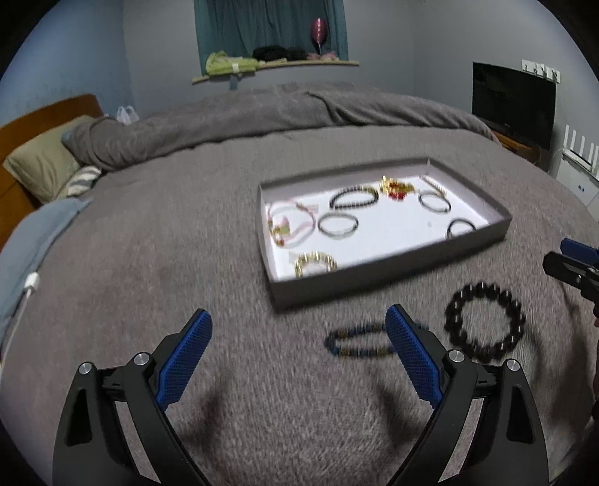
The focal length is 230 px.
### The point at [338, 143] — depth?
Roughly 52.0 centimetres

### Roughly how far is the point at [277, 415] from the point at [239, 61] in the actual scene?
Roughly 239.1 centimetres

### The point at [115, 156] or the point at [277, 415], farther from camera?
The point at [115, 156]

